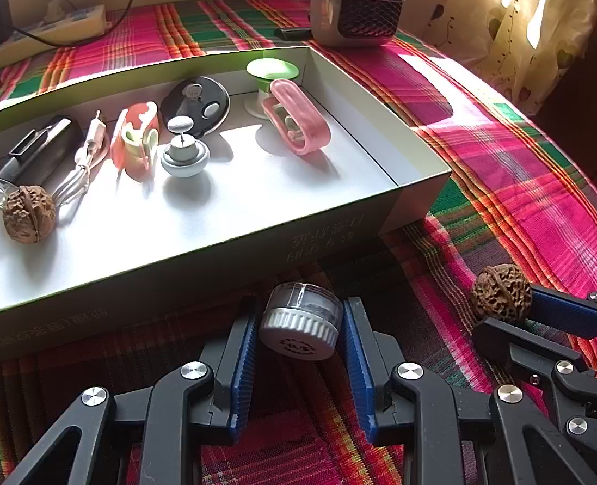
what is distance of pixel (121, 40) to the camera I'd say 28.2 centimetres.
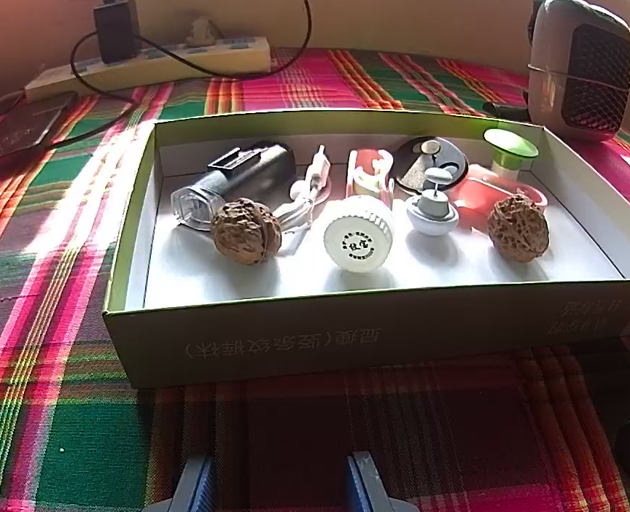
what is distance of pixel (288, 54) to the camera I'd say 50.2 centimetres.
